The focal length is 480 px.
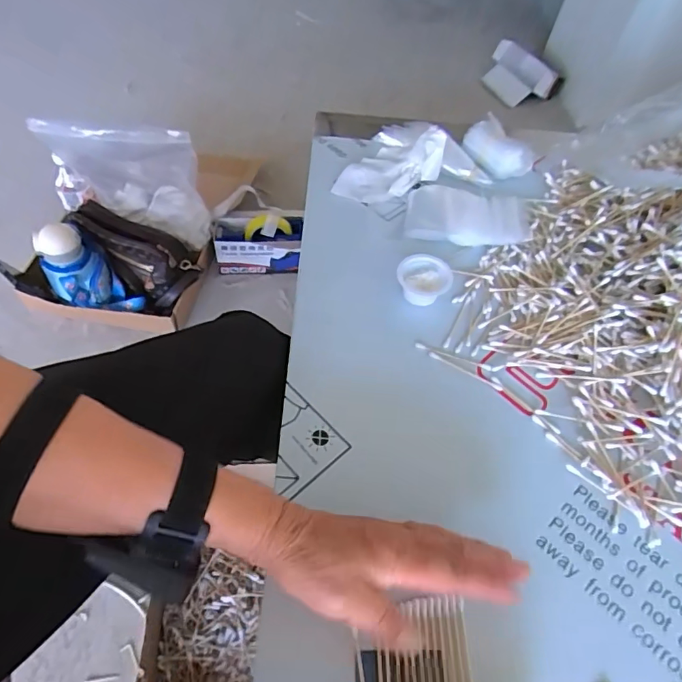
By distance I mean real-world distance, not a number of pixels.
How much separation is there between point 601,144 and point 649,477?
393 mm

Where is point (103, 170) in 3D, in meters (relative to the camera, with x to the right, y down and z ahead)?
(-0.444, -0.319, 0.906)

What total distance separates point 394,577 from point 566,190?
1.705ft

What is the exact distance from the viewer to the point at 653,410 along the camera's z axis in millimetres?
431

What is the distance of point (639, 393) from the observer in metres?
0.445

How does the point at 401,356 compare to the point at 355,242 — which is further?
the point at 355,242

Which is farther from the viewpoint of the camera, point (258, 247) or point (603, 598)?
point (258, 247)

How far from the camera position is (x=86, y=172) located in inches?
36.35

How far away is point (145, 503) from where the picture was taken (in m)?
0.266

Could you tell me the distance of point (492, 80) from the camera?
1630 millimetres

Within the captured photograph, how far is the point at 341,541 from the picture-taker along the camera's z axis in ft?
0.924

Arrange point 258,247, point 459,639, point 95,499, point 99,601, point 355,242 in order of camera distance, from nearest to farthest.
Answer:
point 95,499
point 459,639
point 355,242
point 99,601
point 258,247

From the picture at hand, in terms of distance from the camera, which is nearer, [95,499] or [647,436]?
[95,499]

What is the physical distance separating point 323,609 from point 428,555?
6.9cm

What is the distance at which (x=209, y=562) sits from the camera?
678 millimetres

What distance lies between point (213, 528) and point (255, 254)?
0.835m

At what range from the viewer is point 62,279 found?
888 millimetres

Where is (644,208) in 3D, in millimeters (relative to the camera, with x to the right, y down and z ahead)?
(325, -142, 519)

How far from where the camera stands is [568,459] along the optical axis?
40.5 cm

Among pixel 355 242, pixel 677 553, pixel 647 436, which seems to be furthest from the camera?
pixel 355 242

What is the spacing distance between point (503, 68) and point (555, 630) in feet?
5.724

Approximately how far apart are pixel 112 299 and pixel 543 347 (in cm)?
81.7

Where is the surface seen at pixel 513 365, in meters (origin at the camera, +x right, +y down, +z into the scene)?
(0.161, 0.023, 0.451)
